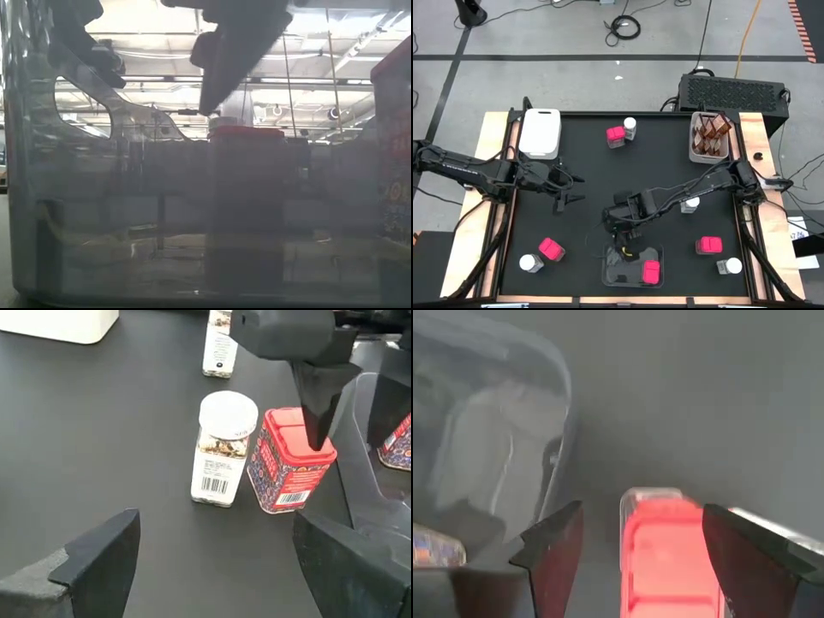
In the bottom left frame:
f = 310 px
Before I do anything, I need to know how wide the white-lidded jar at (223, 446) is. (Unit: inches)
About 1.6 inches.
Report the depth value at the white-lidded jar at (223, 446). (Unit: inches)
About 9.6 inches.
